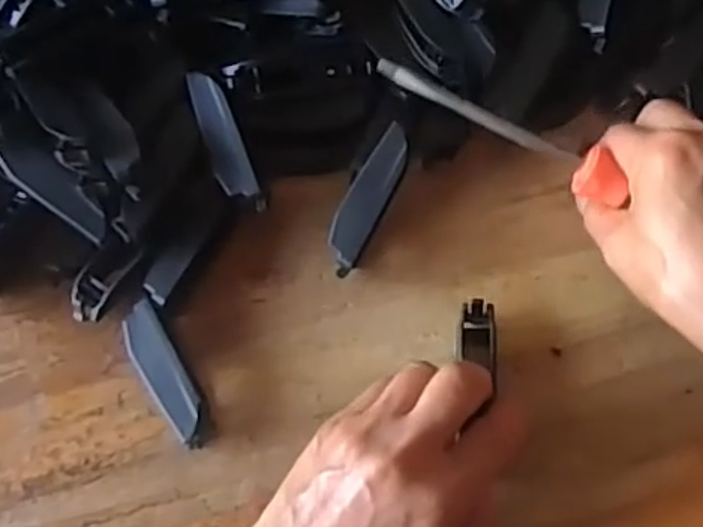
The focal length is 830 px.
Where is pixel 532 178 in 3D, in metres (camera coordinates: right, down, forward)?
(0.089, -0.042, 0.408)

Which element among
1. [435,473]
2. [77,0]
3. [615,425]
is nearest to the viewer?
[435,473]

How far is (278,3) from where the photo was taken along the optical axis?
39.5 centimetres

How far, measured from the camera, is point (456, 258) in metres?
0.40

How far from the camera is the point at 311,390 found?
38.0cm

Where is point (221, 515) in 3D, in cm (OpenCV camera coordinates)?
(-5.6, 10.9, 36.2)

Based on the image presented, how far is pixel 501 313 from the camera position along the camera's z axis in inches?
15.12

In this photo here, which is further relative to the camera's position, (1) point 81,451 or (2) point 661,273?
(1) point 81,451

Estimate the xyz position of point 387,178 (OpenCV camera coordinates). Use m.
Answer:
(0.017, -0.039, 0.383)

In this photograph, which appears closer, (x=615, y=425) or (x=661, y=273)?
(x=661, y=273)

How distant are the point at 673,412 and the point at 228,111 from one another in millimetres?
244

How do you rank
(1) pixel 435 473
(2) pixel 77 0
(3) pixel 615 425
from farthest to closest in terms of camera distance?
(2) pixel 77 0
(3) pixel 615 425
(1) pixel 435 473

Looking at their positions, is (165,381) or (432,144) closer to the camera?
(165,381)

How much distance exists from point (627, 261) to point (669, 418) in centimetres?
8.0

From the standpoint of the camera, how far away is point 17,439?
38.0 centimetres

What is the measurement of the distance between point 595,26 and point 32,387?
31.4 cm

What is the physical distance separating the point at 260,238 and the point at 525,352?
5.42 inches

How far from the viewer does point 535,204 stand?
403 millimetres

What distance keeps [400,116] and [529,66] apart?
6.7cm

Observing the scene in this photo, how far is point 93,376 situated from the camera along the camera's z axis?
391mm

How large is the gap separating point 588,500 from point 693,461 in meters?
0.05

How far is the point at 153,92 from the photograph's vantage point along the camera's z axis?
0.40 meters

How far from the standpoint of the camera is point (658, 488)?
1.155 ft
